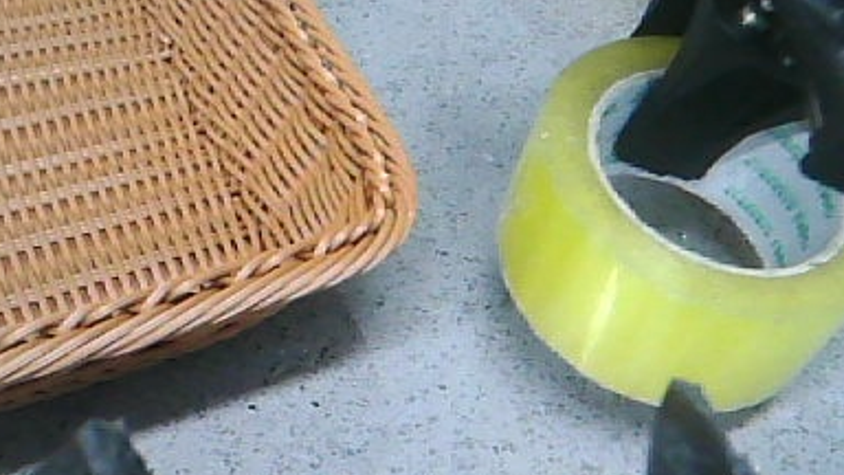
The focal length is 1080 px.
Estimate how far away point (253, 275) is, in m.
0.293
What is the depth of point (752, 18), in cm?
28.9
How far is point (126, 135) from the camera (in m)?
0.401
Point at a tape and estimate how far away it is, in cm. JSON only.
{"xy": [653, 297], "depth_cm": 28.8}
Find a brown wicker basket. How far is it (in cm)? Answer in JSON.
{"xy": [49, 126], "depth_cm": 39.9}
